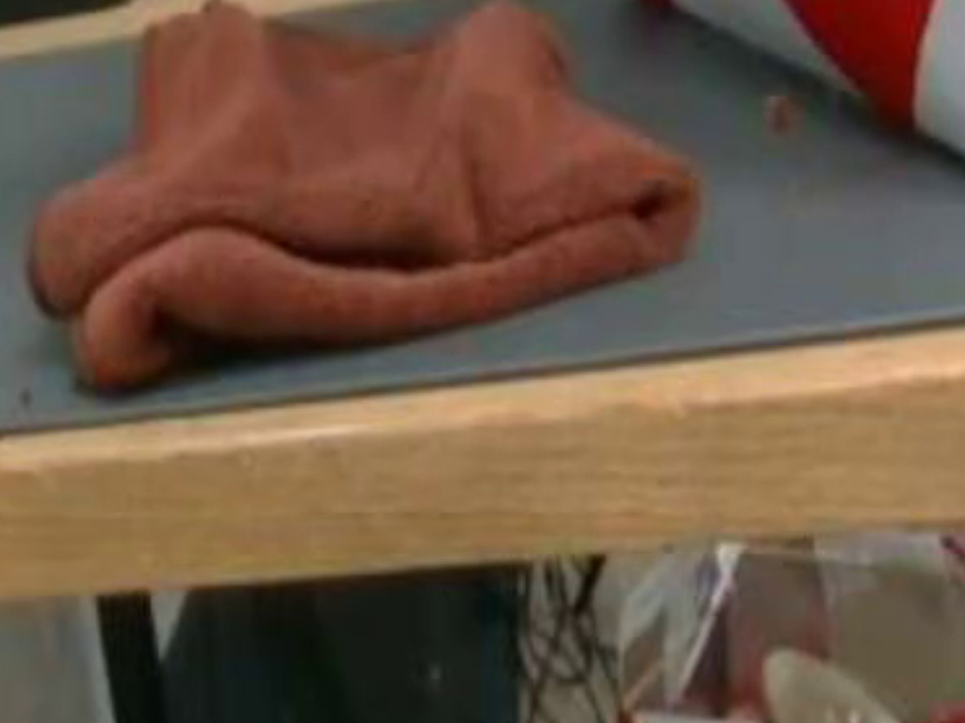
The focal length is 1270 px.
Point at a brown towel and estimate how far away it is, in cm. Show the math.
Position in the image: (316, 183)
Edge pixels: (38, 219), (595, 114)
Apparent size = sqrt((595 - 38)^2 + (219 - 114)^2) = 567 px
True size ≈ 11.9 cm
Distance = focal length * true size / apparent size = 1270 * 11.9 / 567 = 26.7 cm
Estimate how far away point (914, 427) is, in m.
0.205
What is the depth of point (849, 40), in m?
0.320
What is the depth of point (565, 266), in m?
0.246
